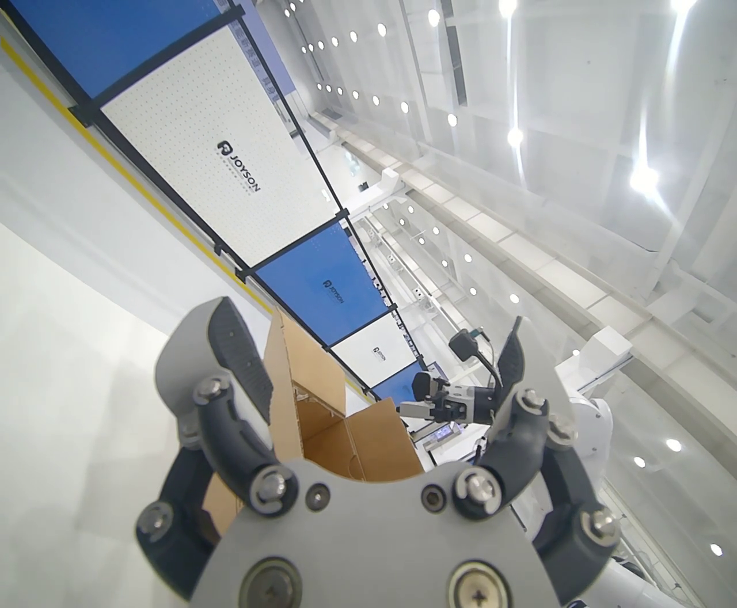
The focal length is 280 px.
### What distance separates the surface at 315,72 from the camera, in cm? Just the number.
1244.2

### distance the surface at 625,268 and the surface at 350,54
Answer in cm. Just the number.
1286.3

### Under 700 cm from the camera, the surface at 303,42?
no

